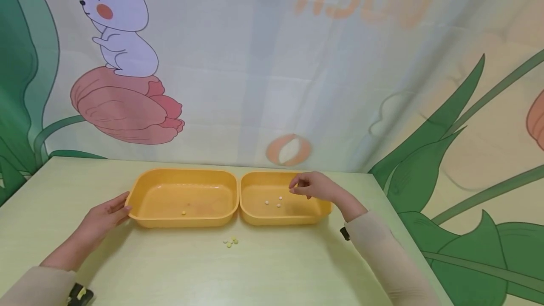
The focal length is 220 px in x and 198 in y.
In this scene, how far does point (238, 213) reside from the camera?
57.4 centimetres

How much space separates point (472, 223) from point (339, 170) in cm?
38.1

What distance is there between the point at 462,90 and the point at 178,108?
650mm

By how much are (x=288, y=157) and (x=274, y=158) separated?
0.046 m

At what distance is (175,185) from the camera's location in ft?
1.897

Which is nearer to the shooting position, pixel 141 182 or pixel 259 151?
pixel 141 182

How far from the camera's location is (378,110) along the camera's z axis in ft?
1.971

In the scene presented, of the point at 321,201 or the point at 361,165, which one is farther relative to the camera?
the point at 361,165

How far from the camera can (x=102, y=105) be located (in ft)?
1.691

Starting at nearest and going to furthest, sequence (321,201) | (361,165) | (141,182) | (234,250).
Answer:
(234,250)
(141,182)
(321,201)
(361,165)

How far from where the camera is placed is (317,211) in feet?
1.967

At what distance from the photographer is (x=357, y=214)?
16.40 inches

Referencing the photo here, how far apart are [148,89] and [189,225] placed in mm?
361

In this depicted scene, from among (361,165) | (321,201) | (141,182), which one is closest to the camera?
(141,182)

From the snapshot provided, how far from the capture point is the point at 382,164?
0.738m

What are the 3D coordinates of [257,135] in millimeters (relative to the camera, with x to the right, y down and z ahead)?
(-42, -58, 640)

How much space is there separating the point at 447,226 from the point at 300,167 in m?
0.413

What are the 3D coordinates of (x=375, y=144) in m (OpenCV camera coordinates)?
(0.324, -0.032, 0.689)

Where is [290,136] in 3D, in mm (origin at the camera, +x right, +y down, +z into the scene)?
(55, -57, 654)

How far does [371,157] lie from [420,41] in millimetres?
388

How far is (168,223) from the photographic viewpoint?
0.510m

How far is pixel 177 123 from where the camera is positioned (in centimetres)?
57.0
